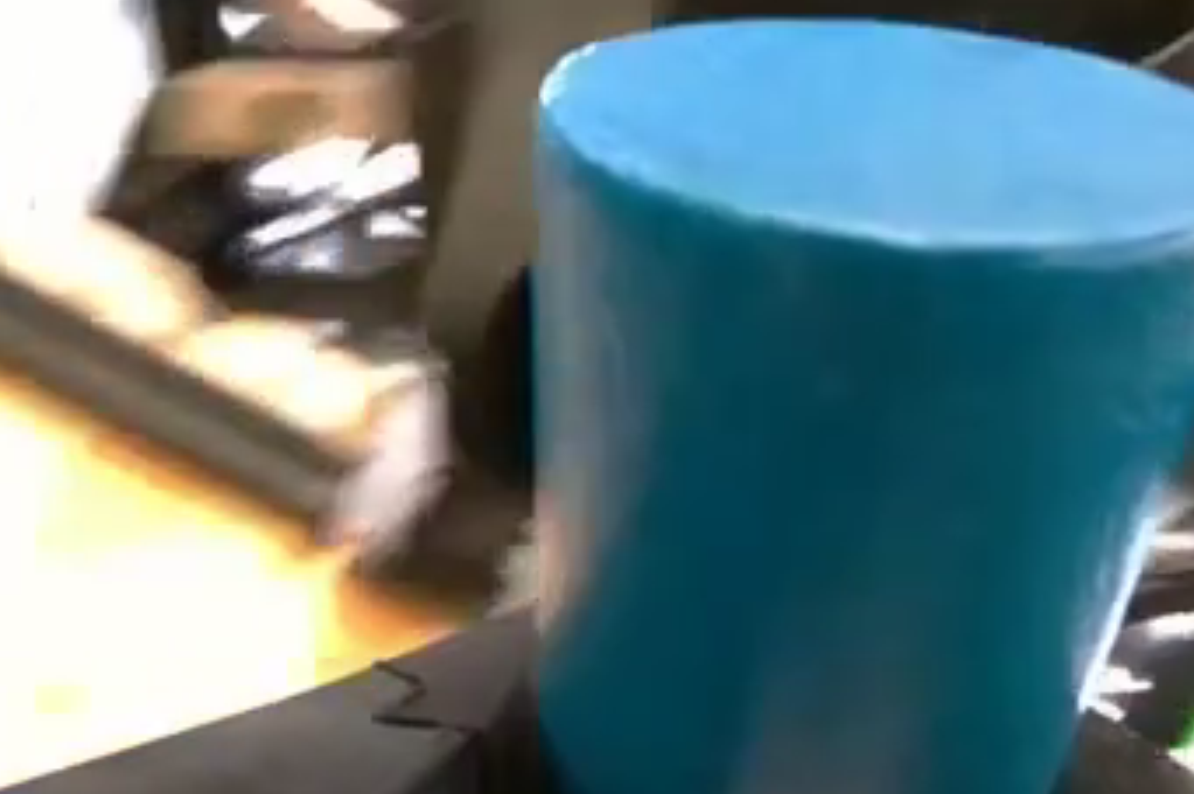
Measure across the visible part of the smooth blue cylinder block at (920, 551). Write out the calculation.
Real size ≈ 3.3 cm
Endpoints: (544, 545), (1143, 556)
Size in the image = sqrt((1143 - 544)^2 + (556 - 545)^2) = 599 px
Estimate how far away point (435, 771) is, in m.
0.063
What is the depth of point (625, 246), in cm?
5.3
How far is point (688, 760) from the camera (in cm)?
6.4
